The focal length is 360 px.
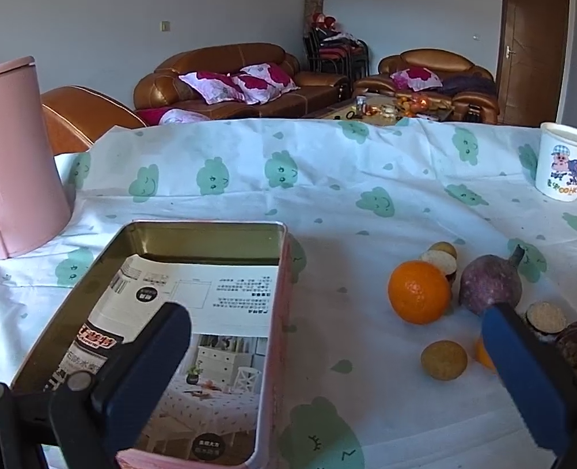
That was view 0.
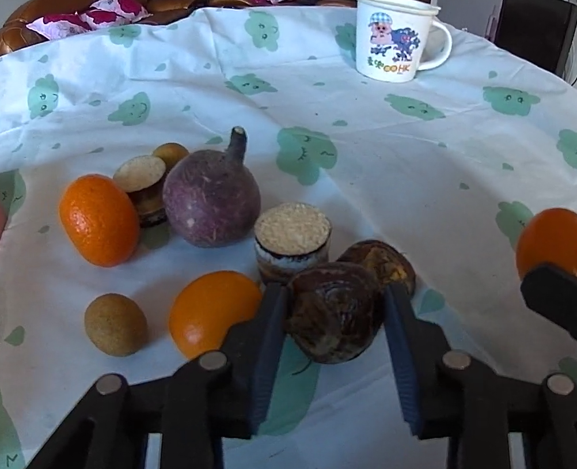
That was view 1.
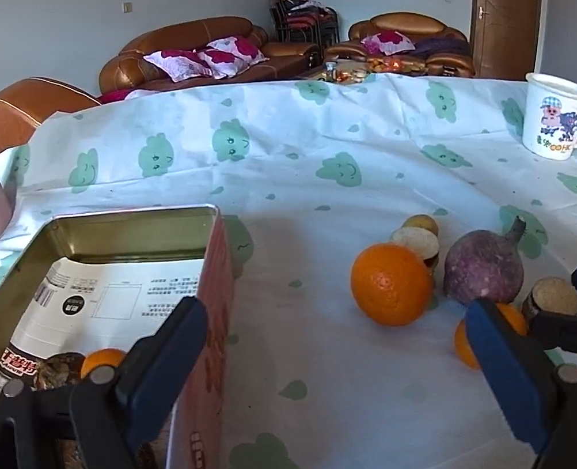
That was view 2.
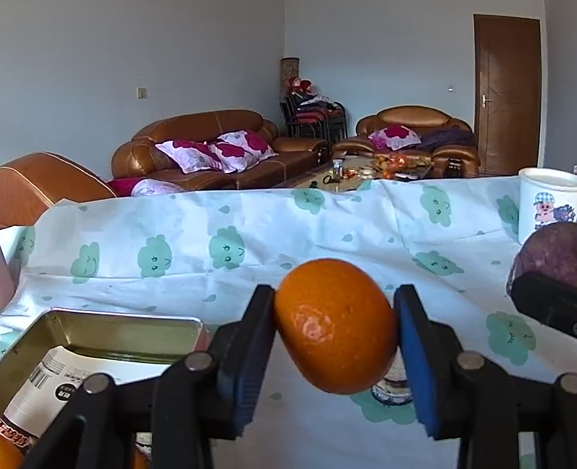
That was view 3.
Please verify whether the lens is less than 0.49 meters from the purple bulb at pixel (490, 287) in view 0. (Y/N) Y
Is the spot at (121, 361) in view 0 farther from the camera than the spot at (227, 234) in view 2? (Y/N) N
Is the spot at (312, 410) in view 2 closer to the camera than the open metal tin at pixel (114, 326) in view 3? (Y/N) Y
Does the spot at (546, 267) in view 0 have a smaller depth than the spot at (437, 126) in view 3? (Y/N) Y
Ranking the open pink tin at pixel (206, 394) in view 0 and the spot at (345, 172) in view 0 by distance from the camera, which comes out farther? the spot at (345, 172) in view 0
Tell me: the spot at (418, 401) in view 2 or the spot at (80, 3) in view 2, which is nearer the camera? the spot at (418, 401) in view 2
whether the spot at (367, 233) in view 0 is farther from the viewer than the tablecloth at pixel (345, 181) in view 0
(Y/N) N
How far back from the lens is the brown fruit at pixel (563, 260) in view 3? 0.110 meters
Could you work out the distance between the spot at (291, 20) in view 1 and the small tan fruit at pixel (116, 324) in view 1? 0.417 meters
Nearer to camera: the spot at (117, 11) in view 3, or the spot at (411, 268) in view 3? the spot at (411, 268) in view 3
